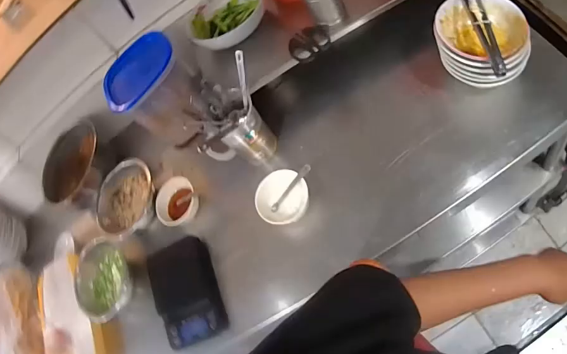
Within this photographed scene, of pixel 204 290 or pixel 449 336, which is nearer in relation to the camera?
pixel 204 290

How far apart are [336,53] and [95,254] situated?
68.4cm

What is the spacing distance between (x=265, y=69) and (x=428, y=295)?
0.532m

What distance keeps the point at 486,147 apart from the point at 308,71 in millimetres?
412

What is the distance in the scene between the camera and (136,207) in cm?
82.3

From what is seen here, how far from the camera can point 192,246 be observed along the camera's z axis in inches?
26.85

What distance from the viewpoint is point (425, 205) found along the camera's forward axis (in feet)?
1.931

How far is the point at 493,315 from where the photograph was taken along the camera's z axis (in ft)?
3.774

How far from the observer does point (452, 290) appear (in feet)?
1.195

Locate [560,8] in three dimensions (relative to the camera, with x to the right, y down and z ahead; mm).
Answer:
(601, -381, 650)

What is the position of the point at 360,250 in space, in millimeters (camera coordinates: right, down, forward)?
(119, 118, 607)

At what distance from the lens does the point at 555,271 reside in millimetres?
378

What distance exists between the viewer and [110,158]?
34.22 inches

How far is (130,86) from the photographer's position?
70.5 centimetres

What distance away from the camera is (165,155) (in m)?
0.862

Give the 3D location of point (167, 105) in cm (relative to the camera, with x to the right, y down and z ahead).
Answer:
(-25.0, -14.6, 79.6)

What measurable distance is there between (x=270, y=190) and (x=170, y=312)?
0.978 ft

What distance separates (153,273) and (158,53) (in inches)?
16.28

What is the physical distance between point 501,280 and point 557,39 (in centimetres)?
56.4
